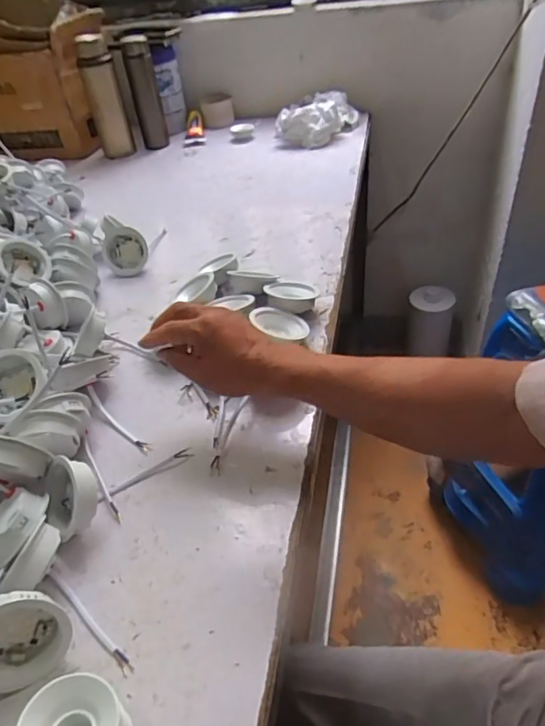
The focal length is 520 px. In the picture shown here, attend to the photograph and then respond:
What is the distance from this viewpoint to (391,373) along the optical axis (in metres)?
0.433

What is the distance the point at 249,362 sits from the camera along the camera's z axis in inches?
17.61

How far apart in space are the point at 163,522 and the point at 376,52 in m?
1.208

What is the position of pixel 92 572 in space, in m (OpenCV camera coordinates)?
(-0.150, 0.175, 0.421)

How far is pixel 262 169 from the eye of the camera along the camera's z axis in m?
1.116

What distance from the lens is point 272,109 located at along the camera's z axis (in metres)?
1.378

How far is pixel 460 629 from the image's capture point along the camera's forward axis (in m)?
1.063

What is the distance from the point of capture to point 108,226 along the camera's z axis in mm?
813

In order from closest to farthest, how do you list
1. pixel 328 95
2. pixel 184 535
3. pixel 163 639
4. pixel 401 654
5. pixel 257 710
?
pixel 257 710 < pixel 163 639 < pixel 184 535 < pixel 401 654 < pixel 328 95

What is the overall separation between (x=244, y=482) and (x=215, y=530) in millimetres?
55

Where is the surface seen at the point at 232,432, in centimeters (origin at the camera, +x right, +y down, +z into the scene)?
(-4.1, 7.2, 52.6)

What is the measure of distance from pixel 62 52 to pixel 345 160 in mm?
685

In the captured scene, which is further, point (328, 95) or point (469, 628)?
point (328, 95)

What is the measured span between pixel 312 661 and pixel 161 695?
0.959 feet

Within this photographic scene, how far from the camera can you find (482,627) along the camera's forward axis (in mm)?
1058

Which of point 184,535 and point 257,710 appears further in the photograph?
point 184,535

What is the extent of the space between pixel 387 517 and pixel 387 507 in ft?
0.095

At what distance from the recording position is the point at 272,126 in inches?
50.91

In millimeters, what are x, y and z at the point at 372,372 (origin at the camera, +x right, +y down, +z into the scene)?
(84, 9, 437)

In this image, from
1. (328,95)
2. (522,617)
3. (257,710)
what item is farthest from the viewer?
(328,95)

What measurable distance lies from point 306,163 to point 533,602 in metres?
1.046

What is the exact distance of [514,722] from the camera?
1.369 ft

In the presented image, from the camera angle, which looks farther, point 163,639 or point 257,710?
point 163,639
